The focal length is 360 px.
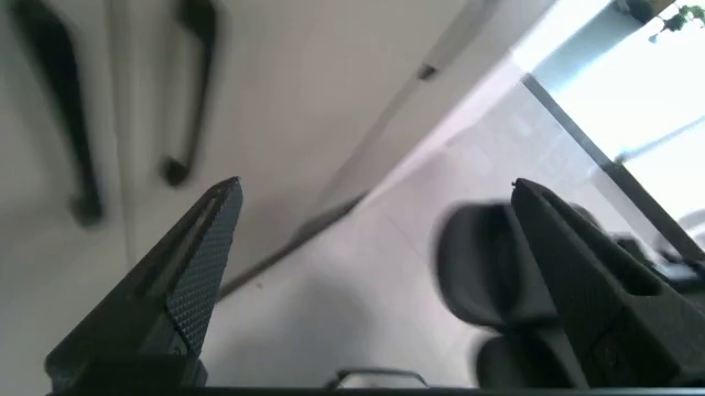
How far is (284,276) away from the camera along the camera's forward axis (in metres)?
0.91
